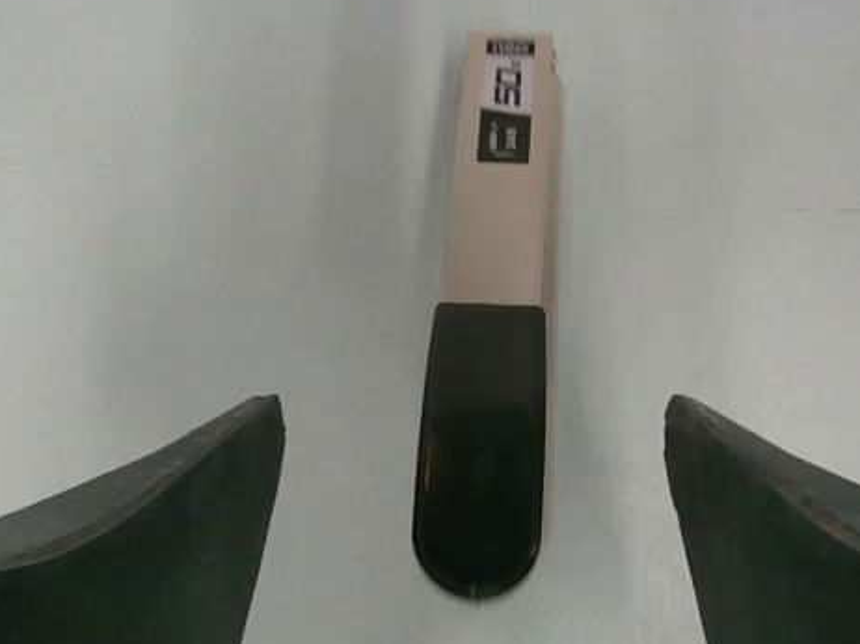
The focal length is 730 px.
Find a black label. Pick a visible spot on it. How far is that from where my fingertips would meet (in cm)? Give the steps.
Where the fingertips would meet: at (471, 415), depth ≈ 14.9 cm
Black label: at (503, 133), depth ≈ 18.5 cm
Ahead = object depth − fingertip depth = 18.5 − 14.9 = 3.6 cm
Right of the fingertips ≈ 0.8 cm
Down from the fingertips ≈ -6.8 cm
Distance = √(ahead² + right² + down²) = √(3.6² + 0.8² + (-6.8)²) = 7.7 cm
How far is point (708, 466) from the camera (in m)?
0.124
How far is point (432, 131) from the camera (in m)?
0.229
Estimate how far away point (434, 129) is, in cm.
22.9
